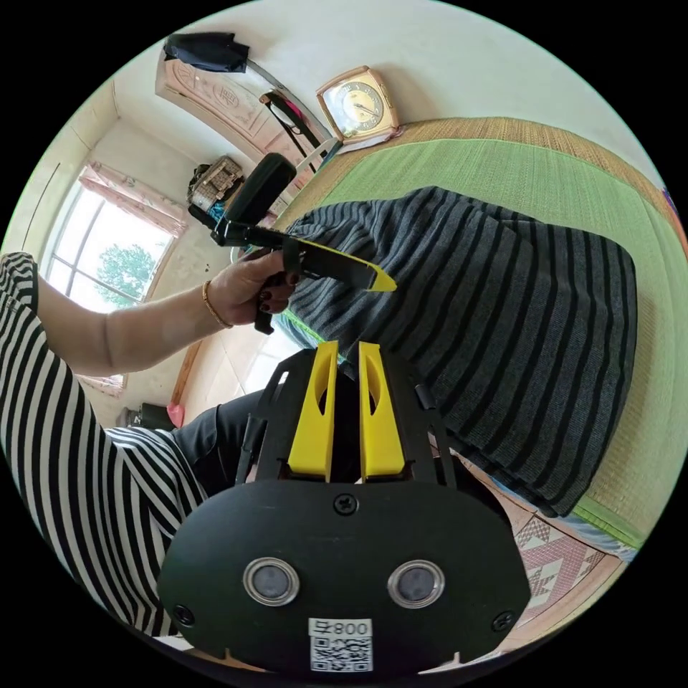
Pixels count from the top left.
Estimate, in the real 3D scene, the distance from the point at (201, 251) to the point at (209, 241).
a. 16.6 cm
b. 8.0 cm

a

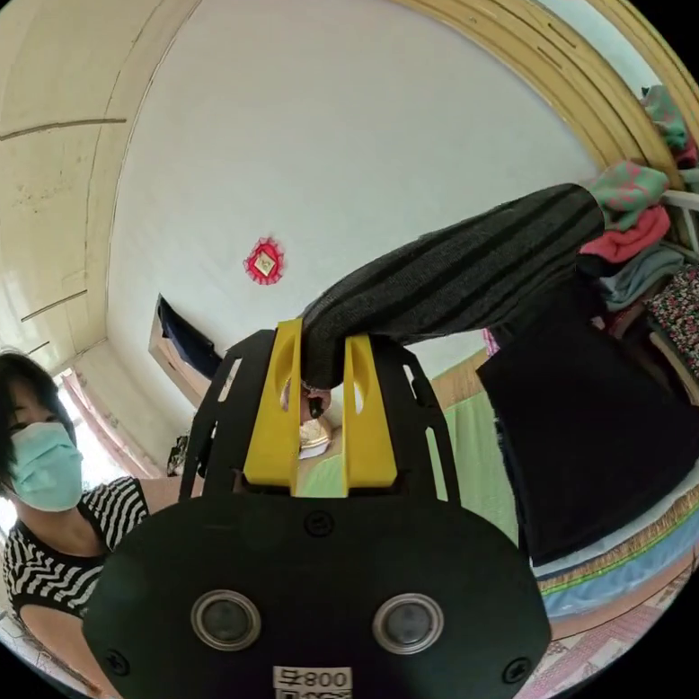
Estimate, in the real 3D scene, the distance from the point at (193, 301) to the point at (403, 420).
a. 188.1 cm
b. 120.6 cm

a

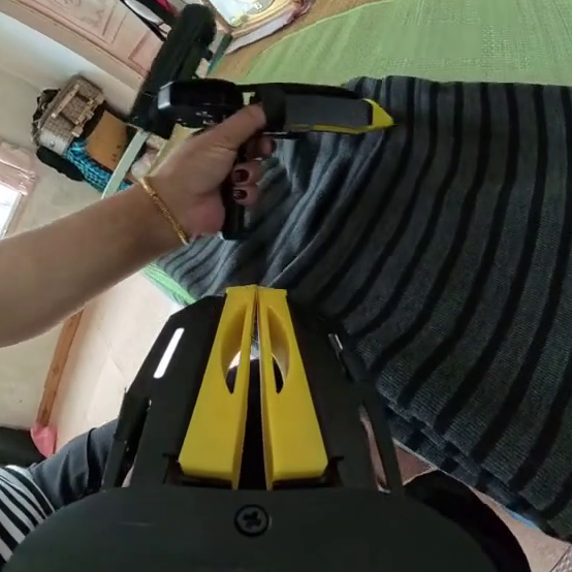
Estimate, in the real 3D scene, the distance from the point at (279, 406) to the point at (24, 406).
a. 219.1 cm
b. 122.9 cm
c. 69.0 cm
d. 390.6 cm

d

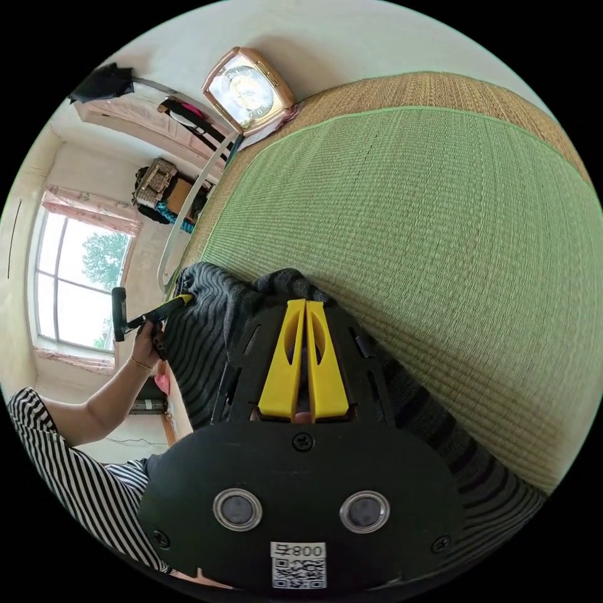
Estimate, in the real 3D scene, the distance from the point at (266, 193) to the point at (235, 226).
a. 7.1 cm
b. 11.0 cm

b

